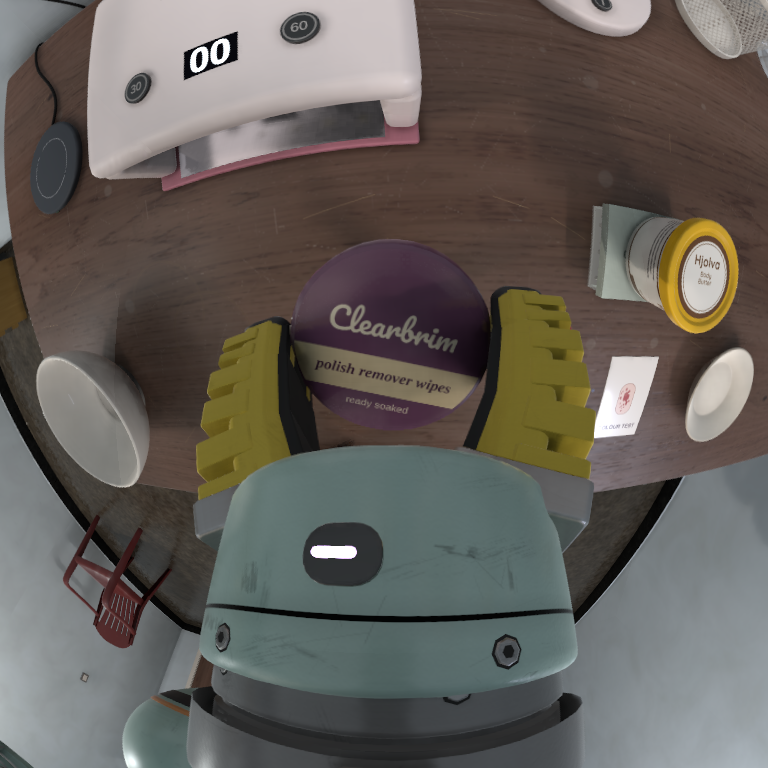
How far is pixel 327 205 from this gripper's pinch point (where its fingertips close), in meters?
0.143

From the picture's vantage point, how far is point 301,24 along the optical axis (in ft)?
0.279

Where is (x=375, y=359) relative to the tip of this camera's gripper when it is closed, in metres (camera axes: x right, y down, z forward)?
(-0.006, 0.003, -0.005)

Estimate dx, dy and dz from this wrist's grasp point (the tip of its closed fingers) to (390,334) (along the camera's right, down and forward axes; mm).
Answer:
(-1, -4, -9)

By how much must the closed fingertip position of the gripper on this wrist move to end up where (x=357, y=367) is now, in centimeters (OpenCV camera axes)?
(-1.2, 0.6, -0.3)

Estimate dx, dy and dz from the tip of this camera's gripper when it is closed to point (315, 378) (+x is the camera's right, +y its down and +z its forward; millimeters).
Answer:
(-27, 10, 0)

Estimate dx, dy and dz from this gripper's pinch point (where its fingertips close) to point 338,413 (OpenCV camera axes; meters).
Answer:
(-0.020, 0.022, 0.007)

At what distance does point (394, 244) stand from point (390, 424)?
0.064 meters

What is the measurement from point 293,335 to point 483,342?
6.2 cm

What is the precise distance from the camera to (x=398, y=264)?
0.097m

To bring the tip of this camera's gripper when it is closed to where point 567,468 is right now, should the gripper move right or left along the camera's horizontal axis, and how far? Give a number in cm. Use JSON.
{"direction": "right", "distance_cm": 3.1}

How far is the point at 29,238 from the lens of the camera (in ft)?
0.677

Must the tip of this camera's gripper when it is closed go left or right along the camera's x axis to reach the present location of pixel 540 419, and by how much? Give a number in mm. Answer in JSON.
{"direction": "right", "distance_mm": 29}

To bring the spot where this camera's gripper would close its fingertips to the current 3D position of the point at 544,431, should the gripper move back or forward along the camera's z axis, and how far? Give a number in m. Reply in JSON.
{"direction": "back", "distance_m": 0.054}

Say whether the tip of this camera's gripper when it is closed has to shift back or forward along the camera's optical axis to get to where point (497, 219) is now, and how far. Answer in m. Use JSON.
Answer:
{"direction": "forward", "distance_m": 0.083}

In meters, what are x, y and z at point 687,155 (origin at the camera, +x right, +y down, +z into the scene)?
(0.238, -0.180, 0.149)

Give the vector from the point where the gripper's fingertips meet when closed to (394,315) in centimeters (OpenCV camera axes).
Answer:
(0.0, -1.0, -1.3)

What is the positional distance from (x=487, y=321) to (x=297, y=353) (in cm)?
6.4

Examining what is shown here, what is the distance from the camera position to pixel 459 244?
0.695ft

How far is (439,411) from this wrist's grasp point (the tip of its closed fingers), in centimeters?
2.7
